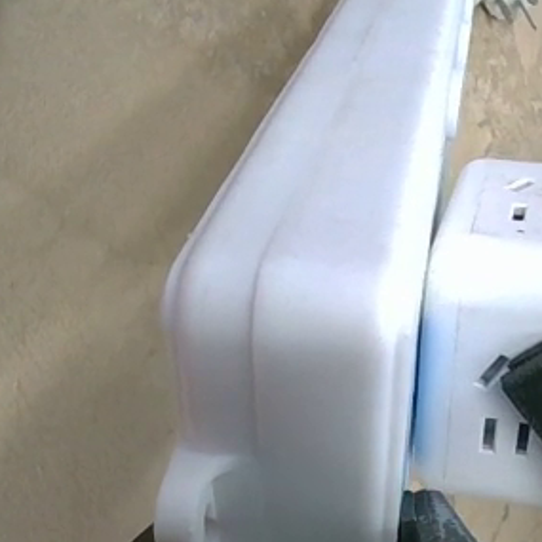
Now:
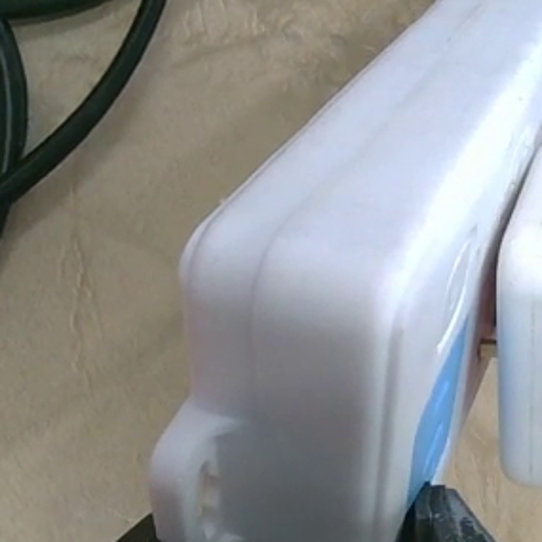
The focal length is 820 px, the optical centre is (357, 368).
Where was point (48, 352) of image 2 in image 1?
out of view
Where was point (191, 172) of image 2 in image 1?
[50, 100]
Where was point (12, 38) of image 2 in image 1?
out of view
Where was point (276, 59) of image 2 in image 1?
out of view
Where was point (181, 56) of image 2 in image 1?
out of view
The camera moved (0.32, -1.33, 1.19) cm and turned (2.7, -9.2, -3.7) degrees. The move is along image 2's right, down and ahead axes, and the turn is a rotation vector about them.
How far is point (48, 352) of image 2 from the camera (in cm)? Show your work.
In image 1: out of view, so can't triangulate
Depth ≈ 20.9 cm
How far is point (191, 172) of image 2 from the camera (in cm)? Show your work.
In image 1: (50, 100)
Lens distortion: small
Without the rotation = (50, 100) rotated by (-2.7, 9.2, 3.7) degrees = (211, 139)
Parallax in y = 139 − 172 = -33 px
Pixels from centre = 139 − 368 = -229 px
Depth = (focal length × move down − pixels from centre × move ahead) ÷ parallax = (820 × (-1.33) − (-229) × 1.19) ÷ (-33) = (-1090.6 − (-272.51)) ÷ (-33) = -818.09 ÷ (-33) = 24.8 cm
